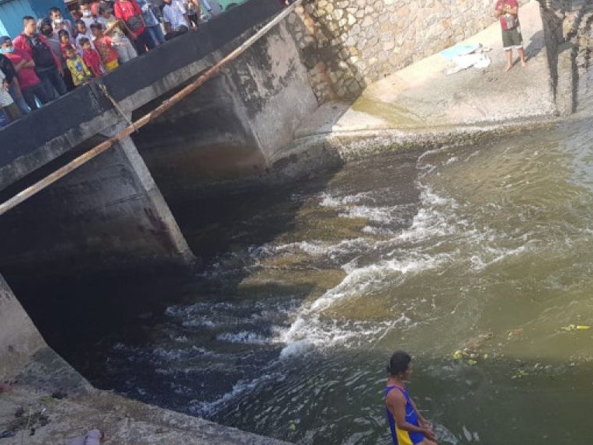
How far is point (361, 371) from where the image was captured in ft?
30.5

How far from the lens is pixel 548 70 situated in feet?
49.1

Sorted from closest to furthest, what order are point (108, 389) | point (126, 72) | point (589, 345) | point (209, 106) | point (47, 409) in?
point (589, 345), point (47, 409), point (108, 389), point (126, 72), point (209, 106)

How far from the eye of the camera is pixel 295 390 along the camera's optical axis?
31.2 ft

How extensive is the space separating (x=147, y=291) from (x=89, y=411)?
5.48 metres

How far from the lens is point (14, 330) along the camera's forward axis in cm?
1109

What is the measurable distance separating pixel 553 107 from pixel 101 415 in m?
10.3

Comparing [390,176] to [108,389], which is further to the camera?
[390,176]

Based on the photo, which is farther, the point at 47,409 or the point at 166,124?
the point at 166,124

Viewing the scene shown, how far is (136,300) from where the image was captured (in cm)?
1429

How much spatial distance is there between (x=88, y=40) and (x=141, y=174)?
2.60m

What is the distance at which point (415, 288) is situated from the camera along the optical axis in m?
10.6

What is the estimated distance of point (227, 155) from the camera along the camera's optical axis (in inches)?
672

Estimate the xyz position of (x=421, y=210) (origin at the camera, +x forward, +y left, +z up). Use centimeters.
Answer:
(1290, -225, 22)

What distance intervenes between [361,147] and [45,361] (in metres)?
8.24

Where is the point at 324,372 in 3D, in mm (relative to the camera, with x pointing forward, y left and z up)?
(9607, -381, -1991)

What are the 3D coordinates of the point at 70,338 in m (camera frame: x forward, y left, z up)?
(14.00, 4.24, -2.18)

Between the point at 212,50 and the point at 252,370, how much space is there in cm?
787

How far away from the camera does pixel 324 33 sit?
715 inches

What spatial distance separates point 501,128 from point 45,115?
8.54 meters

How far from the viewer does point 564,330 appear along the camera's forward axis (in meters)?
8.39

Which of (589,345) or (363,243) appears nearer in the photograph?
(589,345)

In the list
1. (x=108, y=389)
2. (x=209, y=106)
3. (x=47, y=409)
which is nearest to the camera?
(x=47, y=409)
